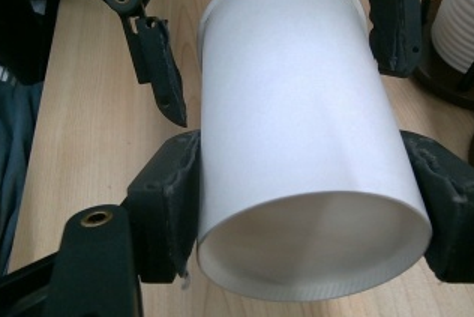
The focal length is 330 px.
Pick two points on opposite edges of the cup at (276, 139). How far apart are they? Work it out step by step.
True span ~ 5.2 cm
Edges: (201, 163), (389, 103)
Apparent span = sqrt((389 - 201)**2 + (163 - 103)**2) = 197 px
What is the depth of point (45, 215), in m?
0.214
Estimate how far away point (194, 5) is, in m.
0.299
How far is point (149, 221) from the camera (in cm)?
6.8
